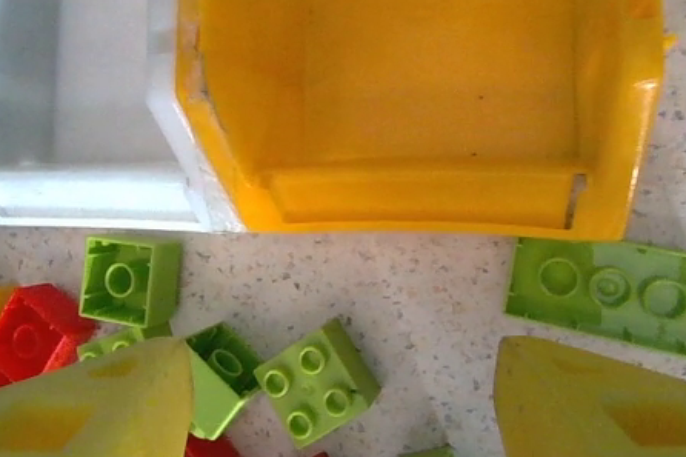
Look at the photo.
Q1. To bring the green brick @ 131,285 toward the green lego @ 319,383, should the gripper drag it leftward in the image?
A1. no

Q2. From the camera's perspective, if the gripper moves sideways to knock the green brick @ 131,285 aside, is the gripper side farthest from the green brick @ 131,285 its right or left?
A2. right

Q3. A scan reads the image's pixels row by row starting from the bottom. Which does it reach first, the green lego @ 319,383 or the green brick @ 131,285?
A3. the green lego

